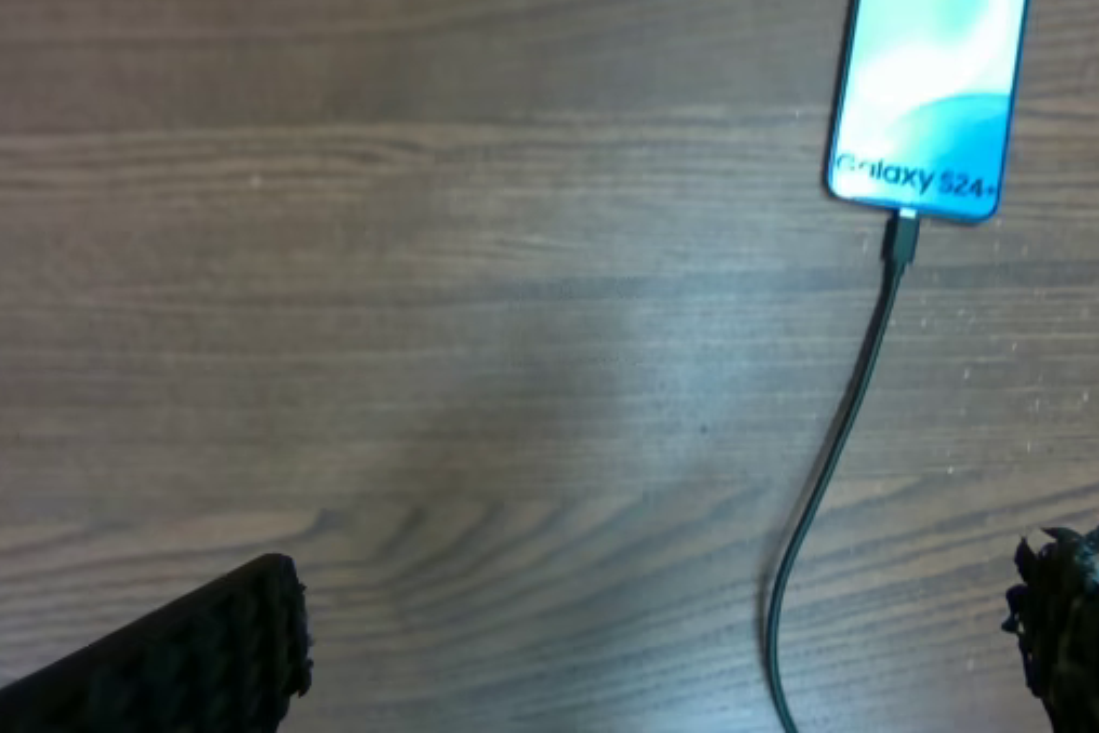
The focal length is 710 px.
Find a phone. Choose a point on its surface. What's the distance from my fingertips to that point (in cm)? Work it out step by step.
Where the fingertips would meet: pixel (637, 593), depth ≈ 9.5 cm
Phone: pixel (937, 16), depth ≈ 30.3 cm
Ahead = object depth − fingertip depth = 30.3 − 9.5 = 20.8 cm
Right of the fingertips ≈ 12.8 cm
Down from the fingertips ≈ -17.6 cm
Total distance = √(ahead² + right² + down²) = √(20.8² + 12.8² + (-17.6)²) = 30.1 cm
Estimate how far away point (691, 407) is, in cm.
29.8
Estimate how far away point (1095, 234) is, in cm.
31.0
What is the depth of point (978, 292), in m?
0.307
